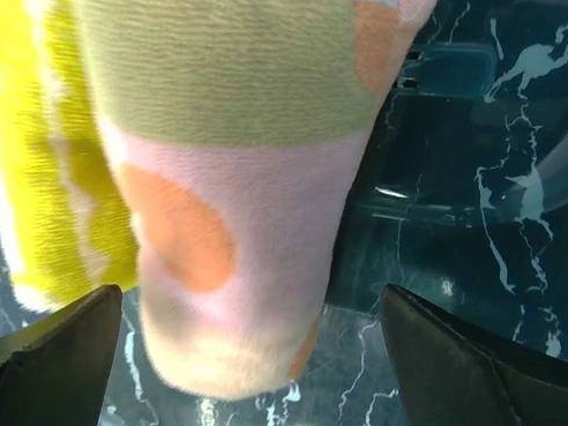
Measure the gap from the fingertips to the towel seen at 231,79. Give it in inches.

3.0 inches

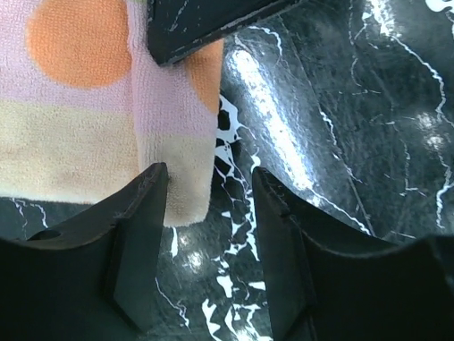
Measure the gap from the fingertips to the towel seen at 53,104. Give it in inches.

3.0 inches

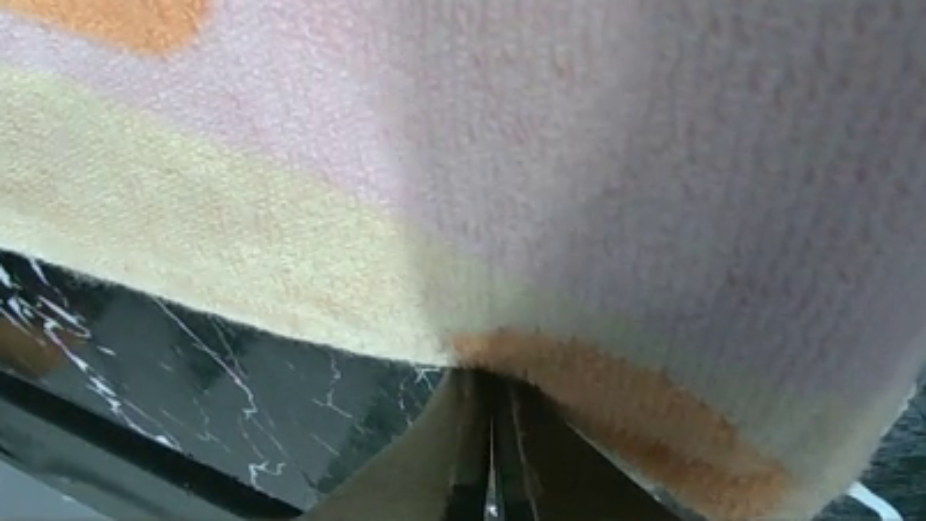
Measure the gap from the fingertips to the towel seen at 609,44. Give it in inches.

3.2 inches

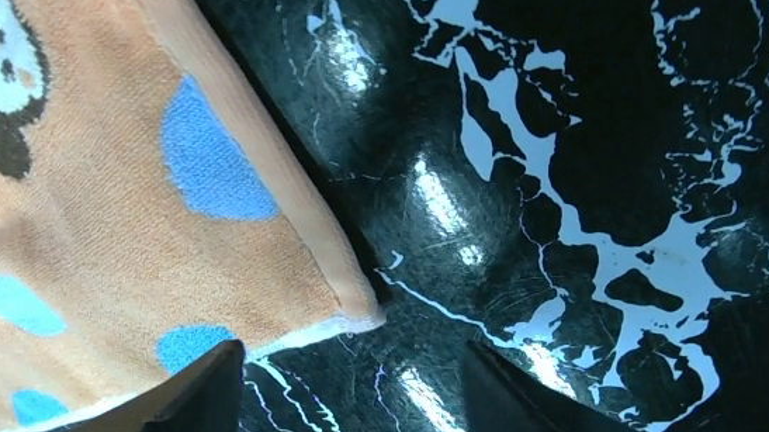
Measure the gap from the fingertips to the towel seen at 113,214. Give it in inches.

3.5 inches

